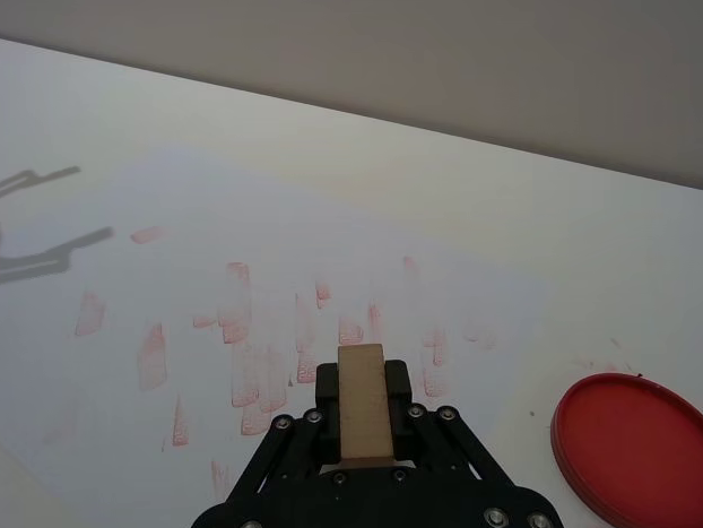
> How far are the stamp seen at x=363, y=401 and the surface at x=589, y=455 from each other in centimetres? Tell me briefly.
approx 10.1 cm
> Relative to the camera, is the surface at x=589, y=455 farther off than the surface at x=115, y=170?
No.
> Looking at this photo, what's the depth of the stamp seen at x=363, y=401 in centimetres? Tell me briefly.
The camera is 15.1 cm from the stamp seen at x=363, y=401.
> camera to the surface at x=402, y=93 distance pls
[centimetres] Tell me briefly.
38.5 cm, roughly.
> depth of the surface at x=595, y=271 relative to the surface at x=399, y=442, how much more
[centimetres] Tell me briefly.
11.4 cm more distance.
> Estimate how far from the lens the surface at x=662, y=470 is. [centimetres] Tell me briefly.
Looks like 17.5 cm.
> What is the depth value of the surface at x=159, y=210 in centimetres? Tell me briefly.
Close to 29.9 cm.
